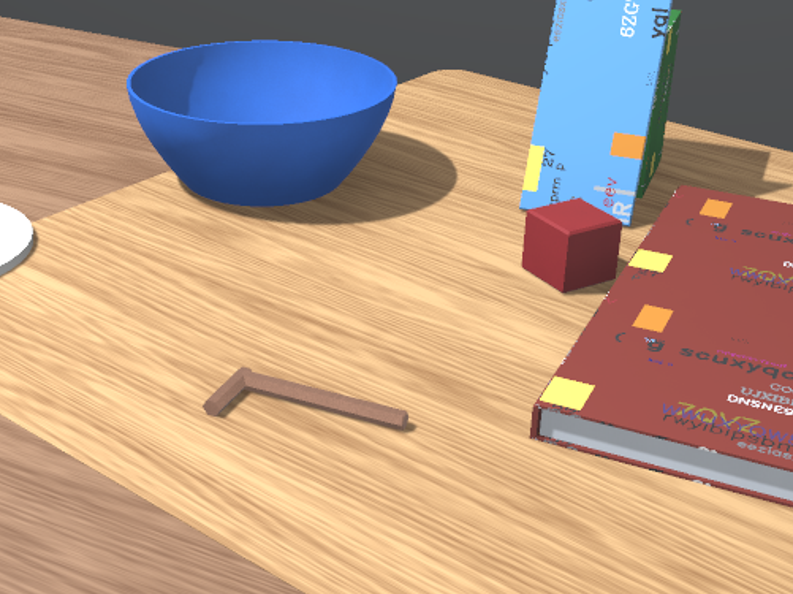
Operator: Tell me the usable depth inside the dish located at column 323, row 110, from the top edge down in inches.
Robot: 1.5
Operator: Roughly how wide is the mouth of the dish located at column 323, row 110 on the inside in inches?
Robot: 4.6
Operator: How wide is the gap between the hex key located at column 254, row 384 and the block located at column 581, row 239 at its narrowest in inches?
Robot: 4.4
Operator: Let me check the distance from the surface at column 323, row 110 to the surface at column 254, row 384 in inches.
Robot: 9.2
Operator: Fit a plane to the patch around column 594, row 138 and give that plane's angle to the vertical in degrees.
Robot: 24
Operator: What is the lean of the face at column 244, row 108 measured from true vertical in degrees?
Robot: 32
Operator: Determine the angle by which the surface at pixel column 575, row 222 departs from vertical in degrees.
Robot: 88
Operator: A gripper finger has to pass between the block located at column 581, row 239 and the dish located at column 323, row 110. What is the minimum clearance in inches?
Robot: 3.4
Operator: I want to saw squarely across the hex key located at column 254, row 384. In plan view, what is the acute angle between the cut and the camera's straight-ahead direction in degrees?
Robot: 22
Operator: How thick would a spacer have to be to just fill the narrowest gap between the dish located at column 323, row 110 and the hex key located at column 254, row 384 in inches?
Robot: 5.1
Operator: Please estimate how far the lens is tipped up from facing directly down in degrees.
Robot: 63
